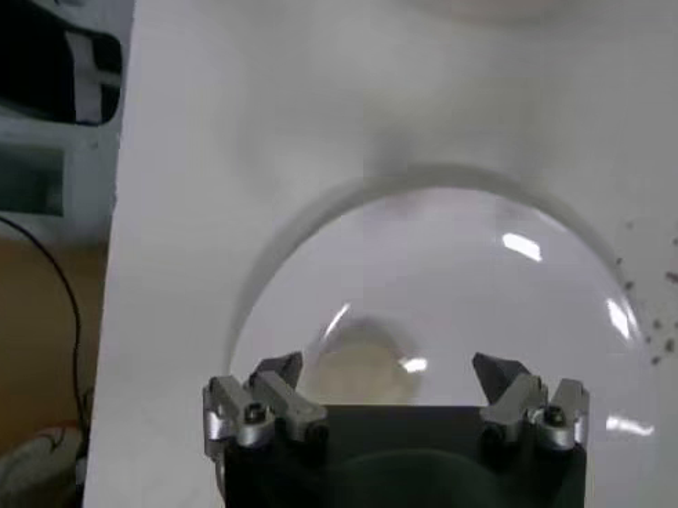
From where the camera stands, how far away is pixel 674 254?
352 millimetres

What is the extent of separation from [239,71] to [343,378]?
0.800 ft

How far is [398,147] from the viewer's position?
348 millimetres

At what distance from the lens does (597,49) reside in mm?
354

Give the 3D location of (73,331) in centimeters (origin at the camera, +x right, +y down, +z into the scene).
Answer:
(-60.7, 17.9, 107.2)

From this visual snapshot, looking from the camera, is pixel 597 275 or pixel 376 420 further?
pixel 597 275

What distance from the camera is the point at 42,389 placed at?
3.501 feet

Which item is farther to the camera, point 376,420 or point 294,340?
point 294,340

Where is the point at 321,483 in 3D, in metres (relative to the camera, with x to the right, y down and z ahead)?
(-0.005, 0.064, 0.127)

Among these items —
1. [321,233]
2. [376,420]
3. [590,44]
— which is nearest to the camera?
[376,420]

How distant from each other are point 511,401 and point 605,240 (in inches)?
10.03

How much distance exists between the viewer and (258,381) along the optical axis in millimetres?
178

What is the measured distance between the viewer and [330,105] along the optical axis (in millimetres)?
347

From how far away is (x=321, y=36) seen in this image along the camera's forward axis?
35.0 centimetres

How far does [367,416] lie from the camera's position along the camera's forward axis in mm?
161

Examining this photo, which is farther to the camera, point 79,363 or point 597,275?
point 79,363

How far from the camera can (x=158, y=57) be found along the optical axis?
0.346 metres

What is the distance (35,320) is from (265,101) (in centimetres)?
100.1

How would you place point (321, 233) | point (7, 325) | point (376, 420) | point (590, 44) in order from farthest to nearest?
1. point (7, 325)
2. point (590, 44)
3. point (321, 233)
4. point (376, 420)

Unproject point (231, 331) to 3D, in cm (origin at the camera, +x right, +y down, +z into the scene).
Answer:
(-7.9, 5.8, 33.9)

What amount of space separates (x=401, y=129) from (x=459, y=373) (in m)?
0.193

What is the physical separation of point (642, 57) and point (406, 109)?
0.205m

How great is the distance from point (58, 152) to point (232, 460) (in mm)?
882
